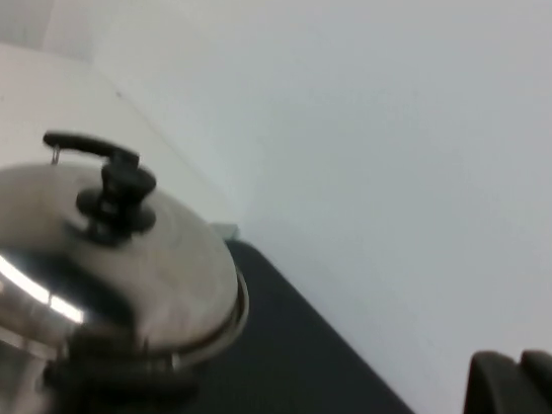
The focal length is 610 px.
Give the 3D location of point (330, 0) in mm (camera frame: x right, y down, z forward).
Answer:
(66, -251, 763)

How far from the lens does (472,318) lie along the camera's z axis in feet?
2.04

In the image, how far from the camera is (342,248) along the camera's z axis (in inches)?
29.45

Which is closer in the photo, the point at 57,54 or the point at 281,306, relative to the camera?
the point at 281,306

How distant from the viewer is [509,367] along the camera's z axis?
10.6 cm

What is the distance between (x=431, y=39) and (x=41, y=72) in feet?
2.25

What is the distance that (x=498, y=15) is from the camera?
23.80 inches

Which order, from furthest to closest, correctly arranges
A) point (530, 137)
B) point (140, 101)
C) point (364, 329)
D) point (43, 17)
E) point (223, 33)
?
point (43, 17)
point (140, 101)
point (223, 33)
point (364, 329)
point (530, 137)

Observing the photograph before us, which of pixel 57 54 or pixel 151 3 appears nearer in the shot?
pixel 151 3

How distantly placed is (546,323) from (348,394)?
208 mm

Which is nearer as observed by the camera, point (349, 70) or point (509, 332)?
point (509, 332)

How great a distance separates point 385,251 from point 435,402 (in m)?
0.17

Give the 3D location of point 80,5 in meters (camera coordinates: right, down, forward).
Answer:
(-0.393, -0.404, 1.259)

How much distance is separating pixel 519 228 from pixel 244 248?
14.07 inches

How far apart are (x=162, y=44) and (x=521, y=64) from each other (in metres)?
0.64

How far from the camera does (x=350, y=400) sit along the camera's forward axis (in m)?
0.64

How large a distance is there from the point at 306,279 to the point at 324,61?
0.907 ft

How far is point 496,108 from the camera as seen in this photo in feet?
1.98

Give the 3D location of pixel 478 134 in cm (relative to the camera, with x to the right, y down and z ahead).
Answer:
(20.1, -7.2, 61.7)

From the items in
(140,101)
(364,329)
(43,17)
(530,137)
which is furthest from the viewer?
(43,17)

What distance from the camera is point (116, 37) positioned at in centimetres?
115.8

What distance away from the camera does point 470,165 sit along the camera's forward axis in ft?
2.05

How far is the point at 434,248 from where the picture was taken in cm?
65.5
